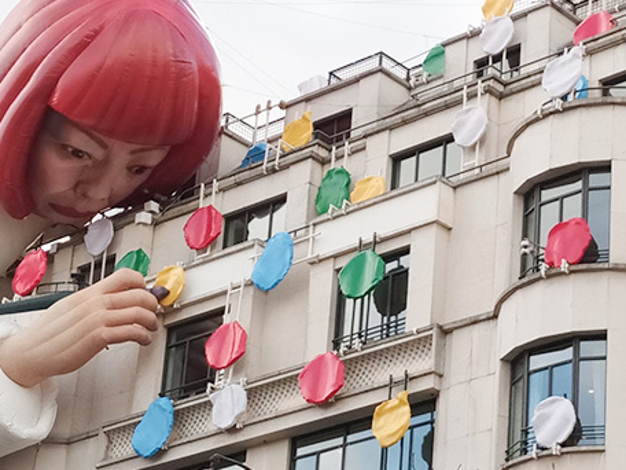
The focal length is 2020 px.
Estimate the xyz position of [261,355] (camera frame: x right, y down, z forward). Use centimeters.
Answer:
(-92, 215, 3614)

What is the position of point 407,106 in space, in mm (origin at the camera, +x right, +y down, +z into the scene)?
(1778, -2428, 38117)

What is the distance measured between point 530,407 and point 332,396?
4270mm

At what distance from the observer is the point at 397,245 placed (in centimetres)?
3469

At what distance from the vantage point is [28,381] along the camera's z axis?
118 feet

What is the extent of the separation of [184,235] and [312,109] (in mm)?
5057

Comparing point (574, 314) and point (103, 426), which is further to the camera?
point (103, 426)

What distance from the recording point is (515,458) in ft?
98.9

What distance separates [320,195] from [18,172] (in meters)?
5.57

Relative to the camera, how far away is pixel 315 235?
36075 mm

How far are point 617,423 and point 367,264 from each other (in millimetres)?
6551

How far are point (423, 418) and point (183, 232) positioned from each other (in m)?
8.23

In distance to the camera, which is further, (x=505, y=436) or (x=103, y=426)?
(x=103, y=426)

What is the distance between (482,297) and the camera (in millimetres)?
32970

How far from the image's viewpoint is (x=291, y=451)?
34.3 meters

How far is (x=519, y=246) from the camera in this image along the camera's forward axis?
32.6 meters

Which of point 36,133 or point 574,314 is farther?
point 36,133

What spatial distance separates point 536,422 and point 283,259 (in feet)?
25.2

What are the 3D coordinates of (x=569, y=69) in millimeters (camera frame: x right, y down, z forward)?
(4270, -2760, 33547)

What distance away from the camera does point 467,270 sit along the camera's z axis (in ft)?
110

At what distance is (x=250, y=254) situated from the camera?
37.0 m
